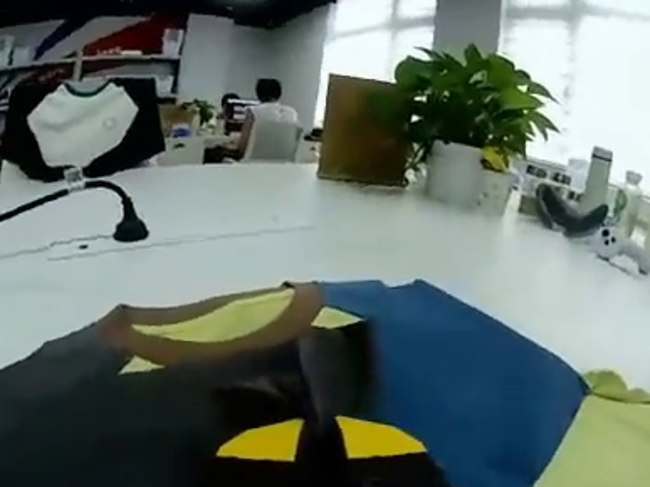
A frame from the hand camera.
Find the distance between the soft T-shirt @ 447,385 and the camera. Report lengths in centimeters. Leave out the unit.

15.5

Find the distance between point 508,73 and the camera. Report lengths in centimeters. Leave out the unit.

60.1

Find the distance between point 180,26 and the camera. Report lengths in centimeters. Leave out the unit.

396.6

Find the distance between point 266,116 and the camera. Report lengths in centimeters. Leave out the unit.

243.2

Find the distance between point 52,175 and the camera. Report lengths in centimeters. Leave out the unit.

61.9

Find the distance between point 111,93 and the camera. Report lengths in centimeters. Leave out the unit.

78.5

